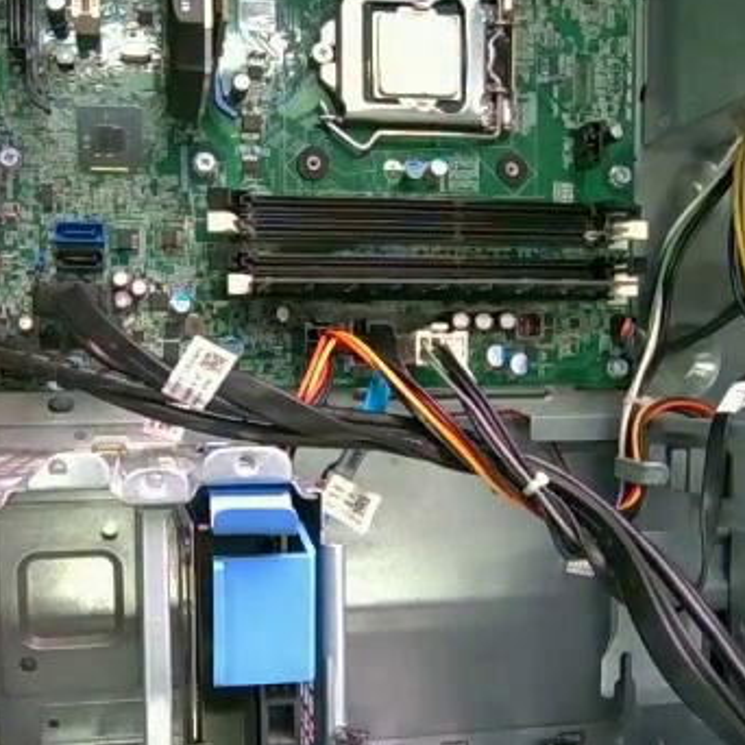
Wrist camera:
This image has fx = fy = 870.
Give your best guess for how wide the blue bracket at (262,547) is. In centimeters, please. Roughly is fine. Best guess: 2 cm.
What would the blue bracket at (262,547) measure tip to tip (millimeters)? It's about 40 mm long.
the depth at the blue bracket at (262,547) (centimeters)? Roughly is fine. About 18 cm from the camera.
